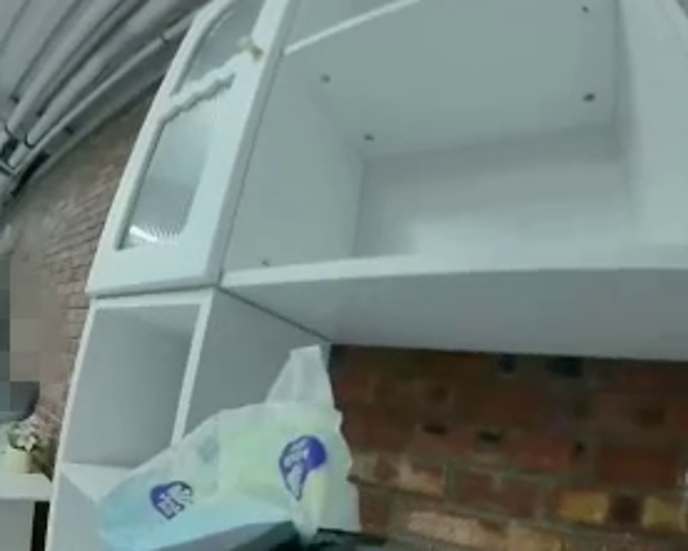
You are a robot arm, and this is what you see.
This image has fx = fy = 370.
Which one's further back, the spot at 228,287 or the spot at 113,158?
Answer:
the spot at 113,158
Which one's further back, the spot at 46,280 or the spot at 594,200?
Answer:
the spot at 46,280
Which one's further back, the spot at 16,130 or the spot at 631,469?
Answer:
the spot at 16,130
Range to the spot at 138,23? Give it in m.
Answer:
1.31 metres
